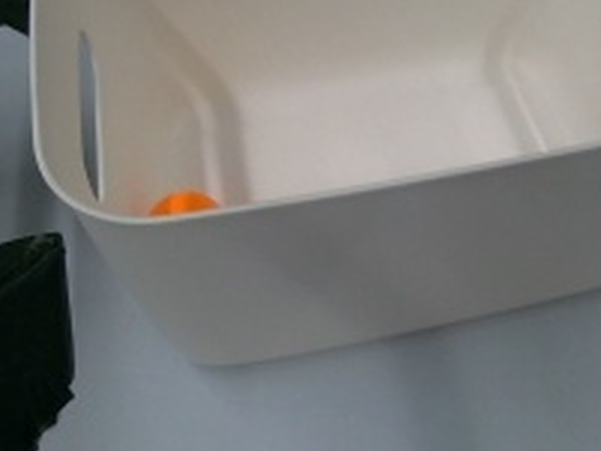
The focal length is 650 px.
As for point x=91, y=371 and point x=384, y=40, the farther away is point x=384, y=40.
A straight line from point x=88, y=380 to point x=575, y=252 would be 223 millimetres long.
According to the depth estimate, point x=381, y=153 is 365 millimetres from the camera.
